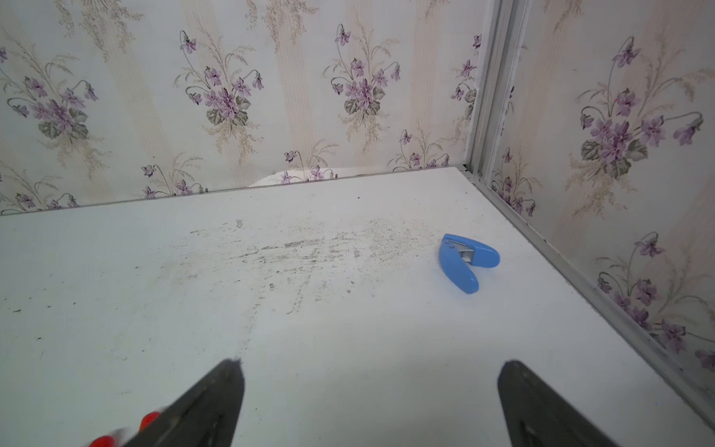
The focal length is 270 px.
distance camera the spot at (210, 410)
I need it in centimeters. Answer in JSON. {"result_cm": 8.1}
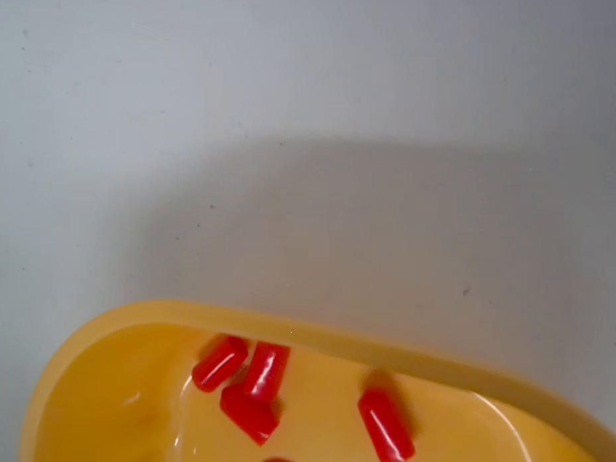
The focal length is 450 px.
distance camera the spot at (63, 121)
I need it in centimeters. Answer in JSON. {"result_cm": 18.6}
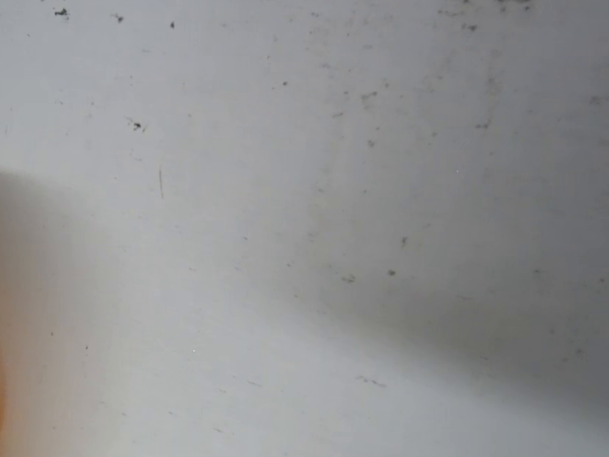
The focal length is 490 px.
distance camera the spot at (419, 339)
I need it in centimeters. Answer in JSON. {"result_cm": 15.9}
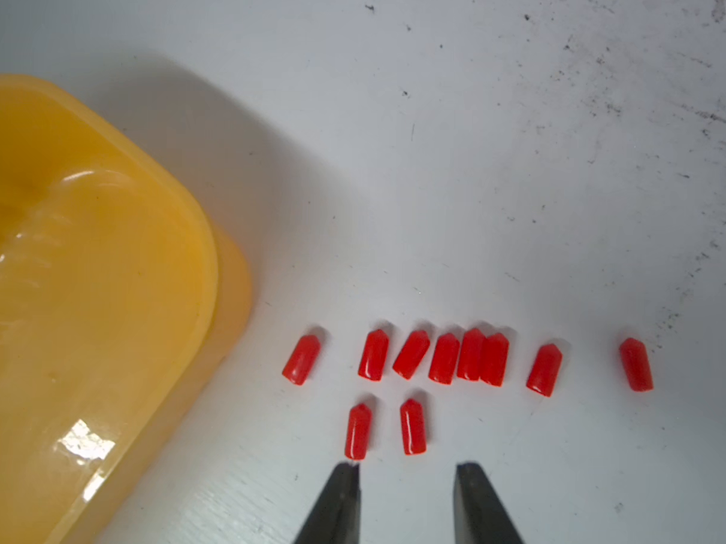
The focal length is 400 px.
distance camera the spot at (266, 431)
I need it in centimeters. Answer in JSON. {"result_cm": 21.5}
